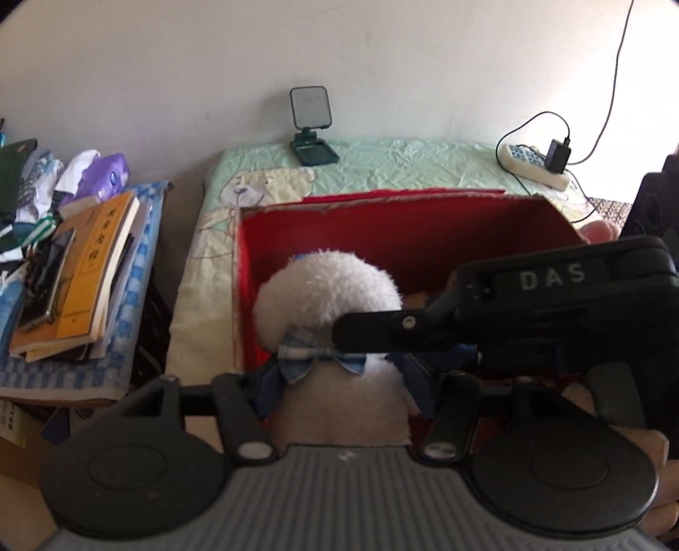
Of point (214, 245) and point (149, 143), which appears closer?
point (214, 245)

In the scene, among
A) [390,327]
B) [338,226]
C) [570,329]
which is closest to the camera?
[570,329]

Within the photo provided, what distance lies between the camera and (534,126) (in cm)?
64.0

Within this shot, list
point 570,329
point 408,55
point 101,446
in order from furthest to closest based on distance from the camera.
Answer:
point 408,55 → point 570,329 → point 101,446

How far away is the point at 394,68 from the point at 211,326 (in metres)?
0.549

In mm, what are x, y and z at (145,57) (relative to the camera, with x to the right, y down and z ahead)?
(-366, -404, 366)

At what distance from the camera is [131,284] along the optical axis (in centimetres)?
34.1

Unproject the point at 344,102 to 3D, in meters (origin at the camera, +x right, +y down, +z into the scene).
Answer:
(-0.011, -0.350, 0.545)

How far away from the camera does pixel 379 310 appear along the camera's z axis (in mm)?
142

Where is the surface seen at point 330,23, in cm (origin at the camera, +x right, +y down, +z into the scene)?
(-3.5, -45.4, 41.6)

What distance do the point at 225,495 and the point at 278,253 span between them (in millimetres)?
217

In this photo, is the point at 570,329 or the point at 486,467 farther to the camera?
the point at 570,329

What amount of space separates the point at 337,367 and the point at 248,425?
6.5 centimetres

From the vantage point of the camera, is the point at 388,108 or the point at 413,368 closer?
the point at 413,368

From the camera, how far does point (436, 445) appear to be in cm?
6.3

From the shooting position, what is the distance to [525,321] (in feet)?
0.278

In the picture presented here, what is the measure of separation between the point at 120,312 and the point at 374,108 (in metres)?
0.567

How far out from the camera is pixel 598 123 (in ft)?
2.089

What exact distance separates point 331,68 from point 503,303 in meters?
0.573

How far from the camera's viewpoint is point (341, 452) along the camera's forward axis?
0.199 ft

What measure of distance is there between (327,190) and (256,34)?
321 mm

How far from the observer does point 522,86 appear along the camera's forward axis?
553 millimetres

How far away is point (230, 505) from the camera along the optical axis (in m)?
0.042
